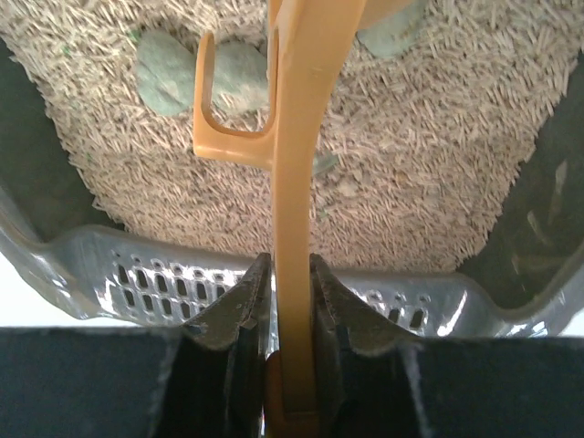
Question: Please determine whether the scoop handle @ (297, 182) is closer to the camera than the spot at pixel (242, 18).
(A) No
(B) Yes
Answer: B

Question: does the spot at pixel (143, 278) sit further than 100 mm away from the lens
(A) Yes
(B) No
Answer: A

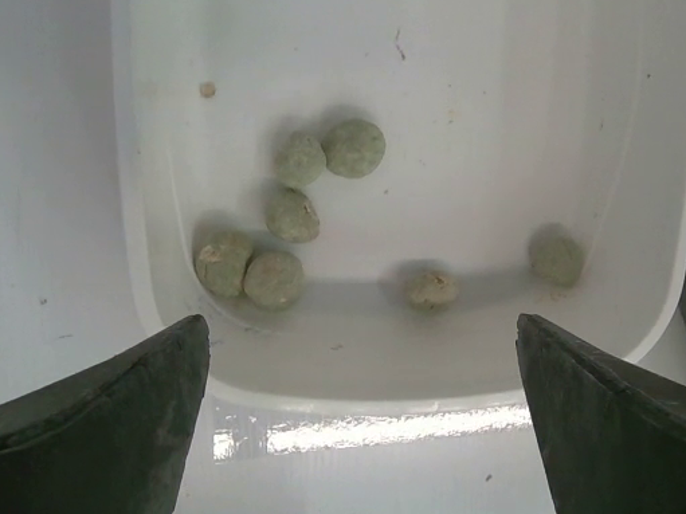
Question: Please determine whether the spot at pixel (639, 501) is closer to the camera than the spot at pixel (539, 305).
(A) No
(B) Yes
Answer: B

Question: does the spot at pixel (675, 460) sit further than 30 mm away from the lens
(A) Yes
(B) No
Answer: A

